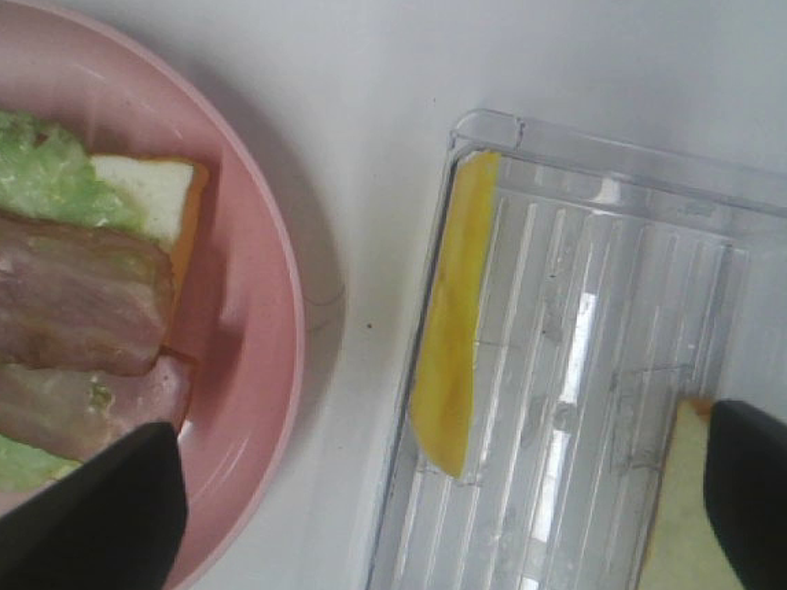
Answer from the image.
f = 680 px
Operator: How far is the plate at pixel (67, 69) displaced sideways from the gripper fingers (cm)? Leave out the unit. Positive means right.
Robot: -12
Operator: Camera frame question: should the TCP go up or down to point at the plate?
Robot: up
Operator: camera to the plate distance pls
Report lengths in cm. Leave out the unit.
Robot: 23
